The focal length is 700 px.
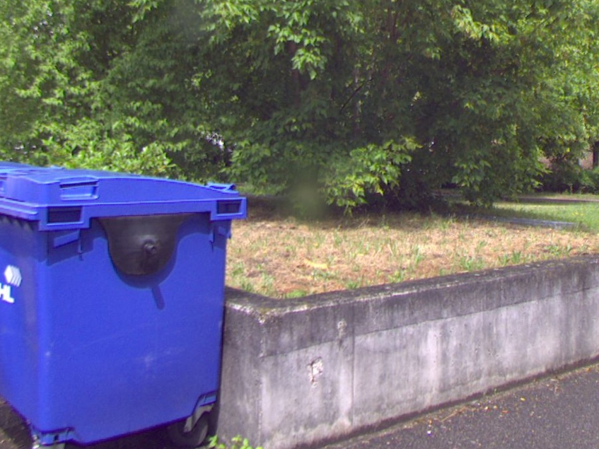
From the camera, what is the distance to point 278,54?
7.82 meters

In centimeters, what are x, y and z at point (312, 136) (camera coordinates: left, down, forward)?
(-14, -93, 767)

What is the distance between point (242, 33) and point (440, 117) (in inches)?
97.7

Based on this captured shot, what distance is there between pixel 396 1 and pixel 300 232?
8.84ft

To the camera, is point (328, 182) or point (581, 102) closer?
point (328, 182)

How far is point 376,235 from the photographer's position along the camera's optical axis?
6.36 meters

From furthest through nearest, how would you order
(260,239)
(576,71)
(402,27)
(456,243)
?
(576,71) → (402,27) → (260,239) → (456,243)

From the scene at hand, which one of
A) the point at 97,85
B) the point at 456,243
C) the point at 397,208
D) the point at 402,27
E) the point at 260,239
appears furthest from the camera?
the point at 397,208

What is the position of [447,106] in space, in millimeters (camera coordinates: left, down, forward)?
(-1773, -1357, 8293)

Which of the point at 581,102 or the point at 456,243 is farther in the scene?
the point at 581,102

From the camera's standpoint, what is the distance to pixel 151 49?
302 inches

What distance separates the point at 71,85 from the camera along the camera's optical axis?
814cm

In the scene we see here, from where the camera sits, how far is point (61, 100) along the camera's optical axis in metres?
8.12

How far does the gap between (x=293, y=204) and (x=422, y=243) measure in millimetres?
3677

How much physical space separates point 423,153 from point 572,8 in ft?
8.30

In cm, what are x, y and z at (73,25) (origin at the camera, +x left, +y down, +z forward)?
(271, -230, 831)

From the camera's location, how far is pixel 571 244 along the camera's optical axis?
588 centimetres

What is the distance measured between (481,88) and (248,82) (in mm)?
3178

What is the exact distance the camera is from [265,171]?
24.7ft

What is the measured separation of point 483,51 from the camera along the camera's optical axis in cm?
791

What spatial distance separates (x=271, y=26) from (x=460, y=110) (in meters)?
2.83

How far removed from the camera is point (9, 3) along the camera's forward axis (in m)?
8.23

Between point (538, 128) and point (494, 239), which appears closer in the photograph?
point (494, 239)
